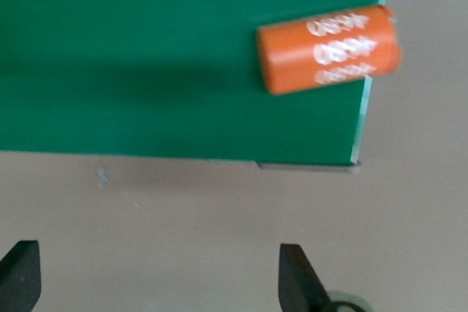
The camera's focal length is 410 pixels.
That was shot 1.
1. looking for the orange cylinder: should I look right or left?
right
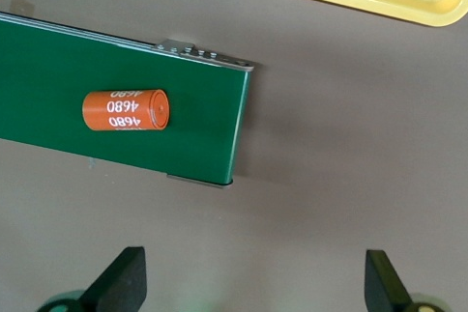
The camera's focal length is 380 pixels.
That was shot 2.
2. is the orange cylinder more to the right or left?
left
